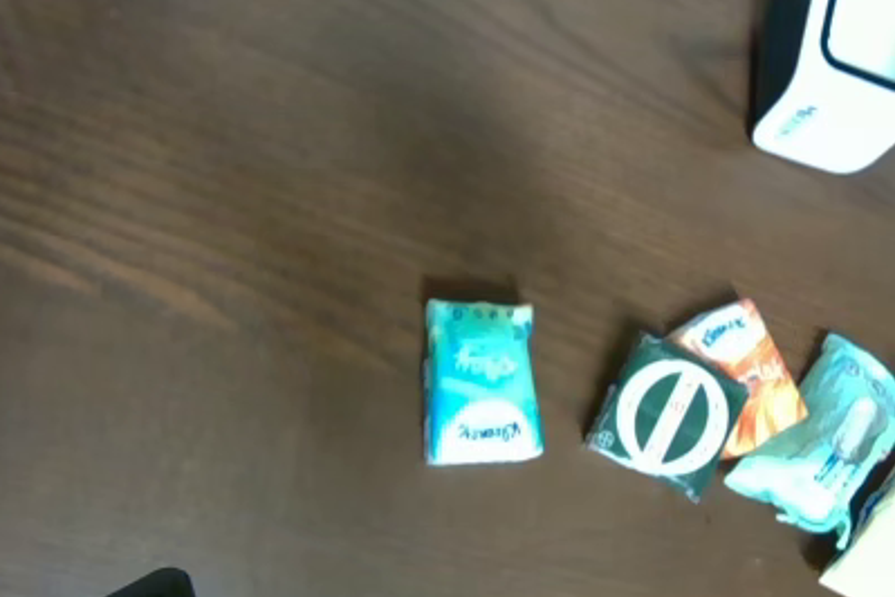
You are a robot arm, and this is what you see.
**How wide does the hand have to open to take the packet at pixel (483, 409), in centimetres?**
About 4.9 cm

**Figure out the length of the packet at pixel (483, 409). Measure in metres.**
About 0.072 m

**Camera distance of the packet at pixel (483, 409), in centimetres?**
About 33.0 cm

